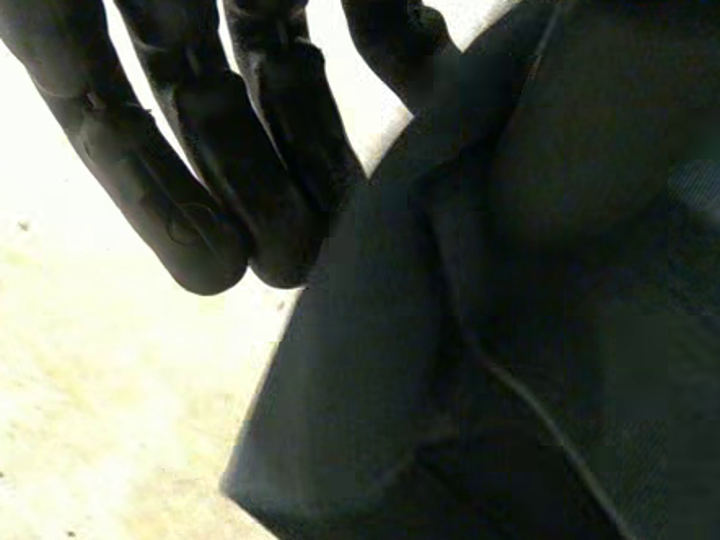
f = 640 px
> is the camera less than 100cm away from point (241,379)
Yes
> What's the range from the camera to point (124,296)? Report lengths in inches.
It's 26.1in away.
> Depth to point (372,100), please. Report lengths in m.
Its depth is about 0.734m.
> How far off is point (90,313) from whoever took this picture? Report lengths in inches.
Around 25.9in.
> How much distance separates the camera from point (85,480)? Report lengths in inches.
24.6in or so.
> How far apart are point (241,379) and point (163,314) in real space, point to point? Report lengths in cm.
About 10.6cm apart.
